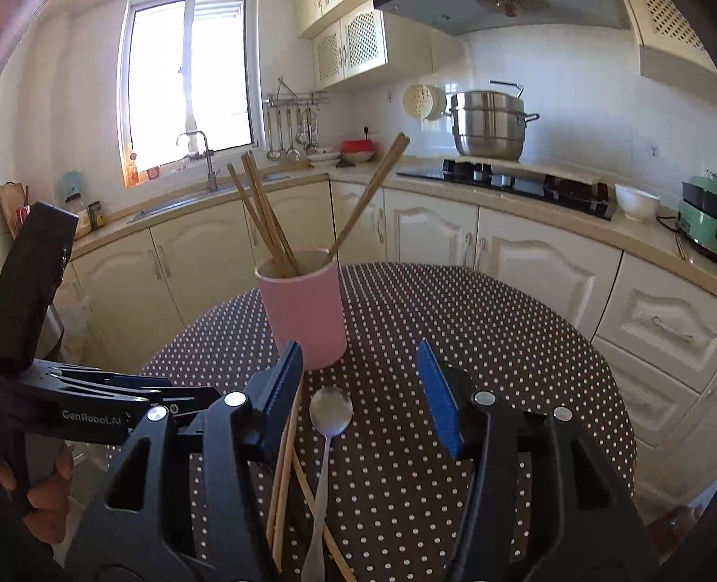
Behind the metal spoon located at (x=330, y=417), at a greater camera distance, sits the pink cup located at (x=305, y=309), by 32 mm.
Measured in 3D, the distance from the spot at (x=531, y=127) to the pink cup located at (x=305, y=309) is 1194 mm.
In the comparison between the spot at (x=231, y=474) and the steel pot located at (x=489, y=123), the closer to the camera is the spot at (x=231, y=474).
